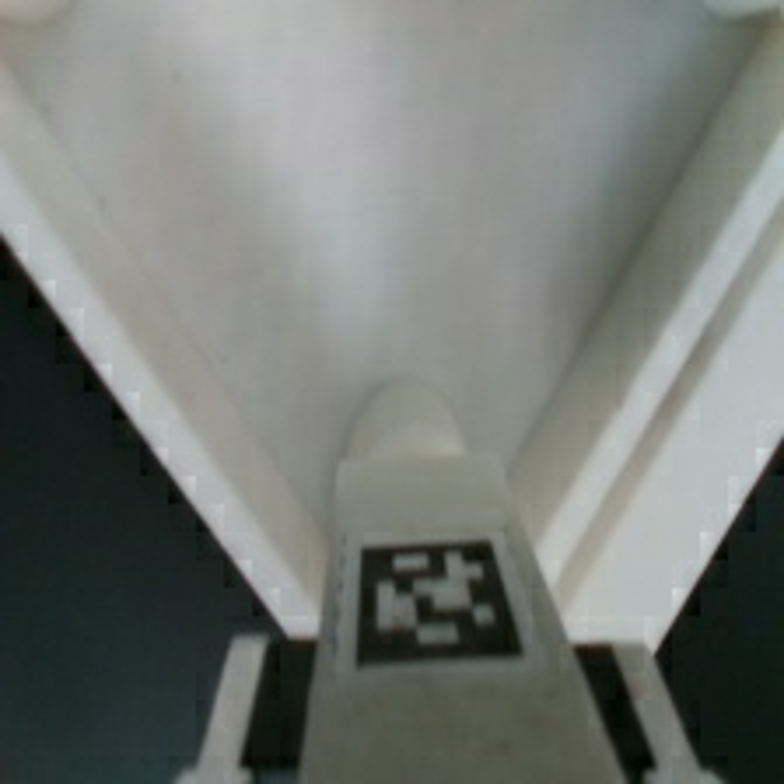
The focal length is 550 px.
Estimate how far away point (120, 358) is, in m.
0.106
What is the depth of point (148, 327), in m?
0.117
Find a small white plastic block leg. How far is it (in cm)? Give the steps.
Pixel: (407, 418)
Edge pixels: (357, 422), (451, 418)
Span in the image = sqrt((451 - 357)^2 + (422 - 418)^2) = 94 px
Physical span ≈ 2.3 cm
Distance = focal length * physical span / span in the image = 550 * 2.3 / 94 = 13.5 cm
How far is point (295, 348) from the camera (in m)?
0.136
